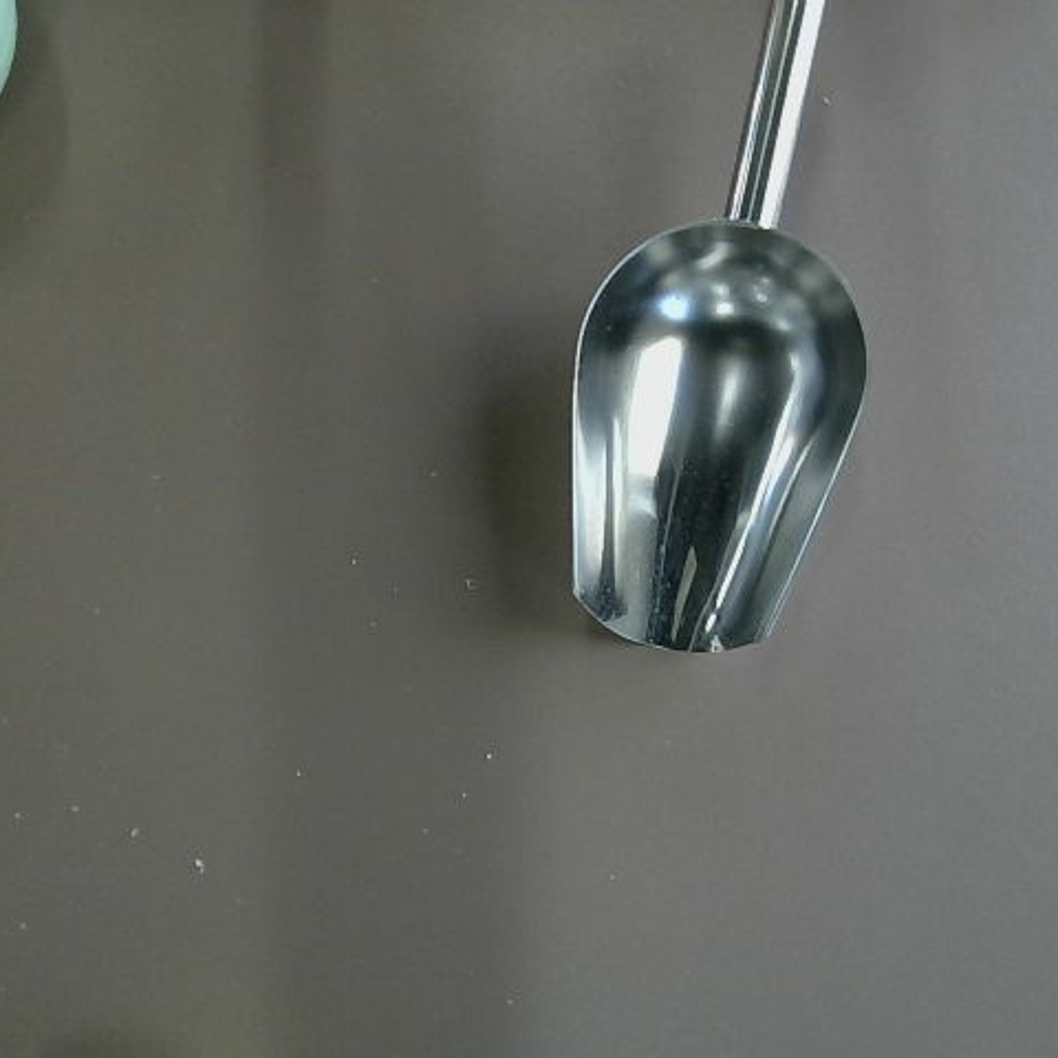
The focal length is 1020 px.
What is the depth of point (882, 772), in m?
0.36
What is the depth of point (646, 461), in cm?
35.4
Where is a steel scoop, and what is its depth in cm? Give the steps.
Location: (719, 369)
Edges: (583, 326), (860, 326)
Size in pixels = 860 - 583 = 277 px
Actual size ≈ 9.1 cm
Distance = focal length * actual size / size in pixels = 1020 * 9.1 / 277 = 33.5 cm
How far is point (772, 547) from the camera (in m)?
0.35
